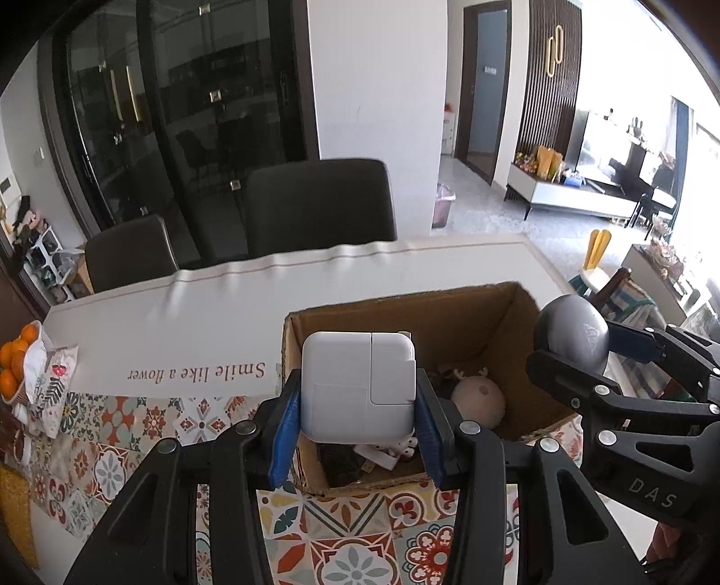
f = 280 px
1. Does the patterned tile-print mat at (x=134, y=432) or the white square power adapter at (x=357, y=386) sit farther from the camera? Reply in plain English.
That would be the patterned tile-print mat.
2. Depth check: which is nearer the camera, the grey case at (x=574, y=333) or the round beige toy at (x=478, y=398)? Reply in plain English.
Should be the grey case.
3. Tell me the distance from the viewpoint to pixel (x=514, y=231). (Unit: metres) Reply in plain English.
Estimated at 1.886 meters.
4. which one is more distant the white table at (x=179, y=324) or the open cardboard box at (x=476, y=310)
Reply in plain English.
The white table is the farther one.
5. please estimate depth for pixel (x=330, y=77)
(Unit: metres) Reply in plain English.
About 0.863 meters from the camera.
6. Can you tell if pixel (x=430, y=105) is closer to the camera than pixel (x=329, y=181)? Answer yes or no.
no
